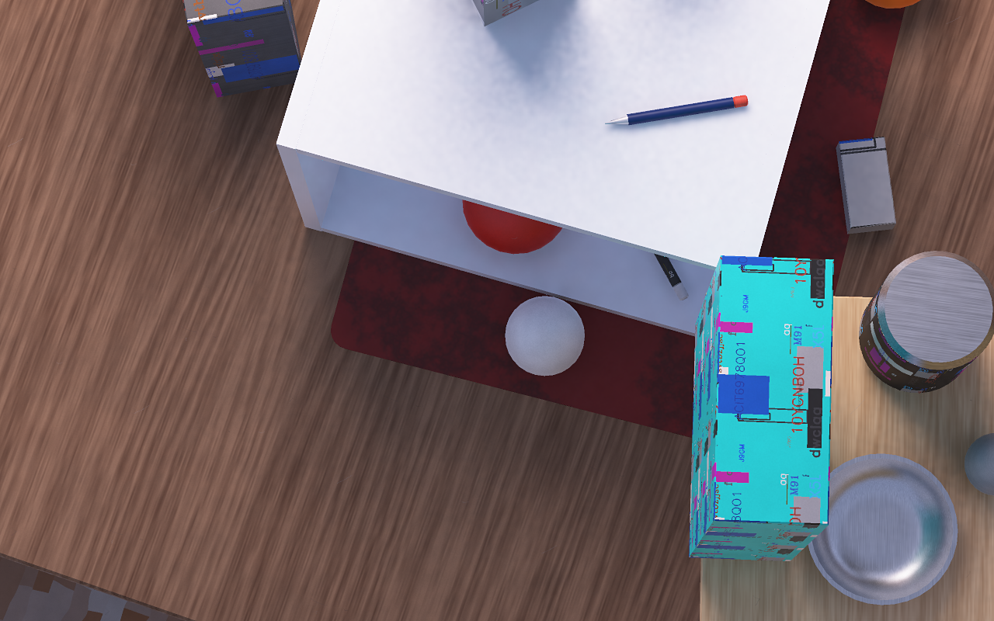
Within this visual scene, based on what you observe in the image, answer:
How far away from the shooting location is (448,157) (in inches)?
78.18

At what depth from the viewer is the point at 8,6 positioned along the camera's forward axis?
229.5 centimetres

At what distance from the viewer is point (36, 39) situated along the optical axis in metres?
2.291

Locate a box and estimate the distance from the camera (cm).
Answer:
(866,185), 224.4 cm

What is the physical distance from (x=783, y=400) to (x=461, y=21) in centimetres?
41.3

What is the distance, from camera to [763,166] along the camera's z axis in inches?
78.08

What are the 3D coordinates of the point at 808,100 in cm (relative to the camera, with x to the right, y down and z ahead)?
(23.3, -15.7, 227.9)

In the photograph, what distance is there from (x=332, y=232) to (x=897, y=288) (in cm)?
53.8

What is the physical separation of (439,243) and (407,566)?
23.8 centimetres

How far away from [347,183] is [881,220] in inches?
15.50

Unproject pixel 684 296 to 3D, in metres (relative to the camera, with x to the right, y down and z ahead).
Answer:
(0.137, -0.010, 2.234)

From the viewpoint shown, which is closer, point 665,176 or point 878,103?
point 665,176

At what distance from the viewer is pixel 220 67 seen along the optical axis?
7.214 ft

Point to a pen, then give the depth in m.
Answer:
[682, 110], 1.983 m

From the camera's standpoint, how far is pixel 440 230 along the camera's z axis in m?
2.251

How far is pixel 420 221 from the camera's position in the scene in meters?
2.252

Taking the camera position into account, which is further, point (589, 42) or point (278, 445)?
point (278, 445)

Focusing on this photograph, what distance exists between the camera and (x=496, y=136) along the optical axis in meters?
1.988
